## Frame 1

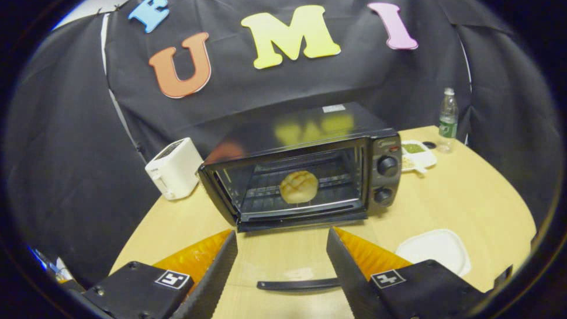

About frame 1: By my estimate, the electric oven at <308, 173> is 39 centimetres from the camera.
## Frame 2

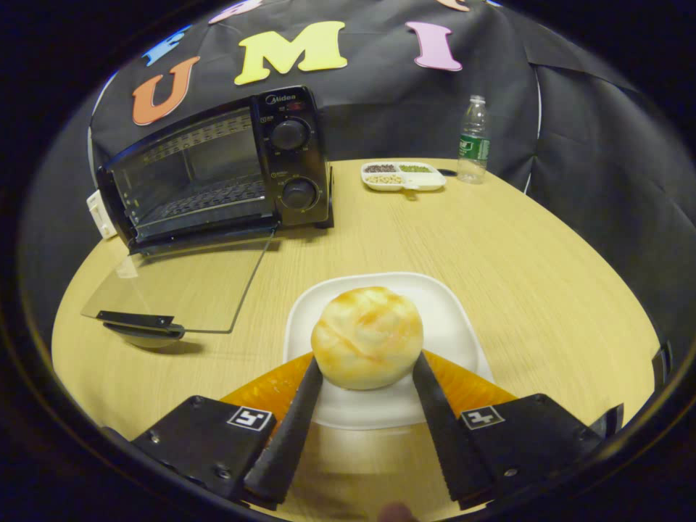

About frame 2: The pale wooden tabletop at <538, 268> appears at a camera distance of 20 centimetres.
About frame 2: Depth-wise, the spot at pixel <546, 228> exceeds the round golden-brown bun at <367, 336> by 14 centimetres.
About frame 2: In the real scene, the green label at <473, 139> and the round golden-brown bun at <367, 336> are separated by 44 centimetres, point to point.
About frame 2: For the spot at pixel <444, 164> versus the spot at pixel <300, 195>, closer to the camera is the spot at pixel <300, 195>.
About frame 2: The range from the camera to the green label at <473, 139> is 33 centimetres.
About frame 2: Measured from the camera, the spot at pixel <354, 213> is 33 centimetres away.
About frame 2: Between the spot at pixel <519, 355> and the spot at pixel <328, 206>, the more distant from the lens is the spot at pixel <328, 206>.
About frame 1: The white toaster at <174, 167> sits 51 centimetres from the camera.
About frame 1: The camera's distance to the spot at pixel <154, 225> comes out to 45 centimetres.
